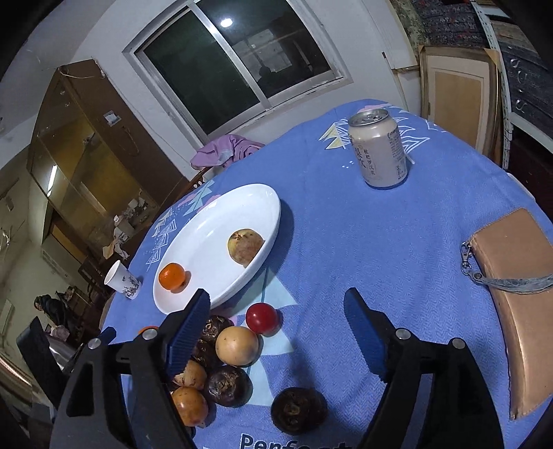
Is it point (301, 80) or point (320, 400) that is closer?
point (320, 400)

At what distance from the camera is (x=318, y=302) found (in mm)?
191

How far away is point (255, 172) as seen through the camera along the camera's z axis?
48.3 centimetres

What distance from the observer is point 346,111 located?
1.512ft

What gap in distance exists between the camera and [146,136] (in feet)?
3.935

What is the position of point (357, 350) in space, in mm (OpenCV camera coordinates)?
(63, 91, 143)

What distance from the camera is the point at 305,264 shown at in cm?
23.5

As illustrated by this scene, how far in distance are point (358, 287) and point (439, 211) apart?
0.393 ft

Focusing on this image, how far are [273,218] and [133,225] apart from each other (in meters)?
1.496

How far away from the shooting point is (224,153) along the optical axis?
42.99 inches

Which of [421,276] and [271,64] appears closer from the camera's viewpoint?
[421,276]

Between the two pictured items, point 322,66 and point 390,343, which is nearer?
point 390,343

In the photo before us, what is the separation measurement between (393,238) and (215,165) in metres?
1.157

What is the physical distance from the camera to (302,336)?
0.575 ft

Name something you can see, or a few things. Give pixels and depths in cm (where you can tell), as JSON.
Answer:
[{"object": "beige can", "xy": [378, 149], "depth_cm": 20.6}, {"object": "tan pouch", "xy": [518, 293]}]

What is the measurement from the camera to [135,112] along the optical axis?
3.622 ft

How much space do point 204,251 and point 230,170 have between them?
0.314 metres

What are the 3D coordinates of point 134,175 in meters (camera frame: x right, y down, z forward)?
(-0.884, -0.369, 1.056)
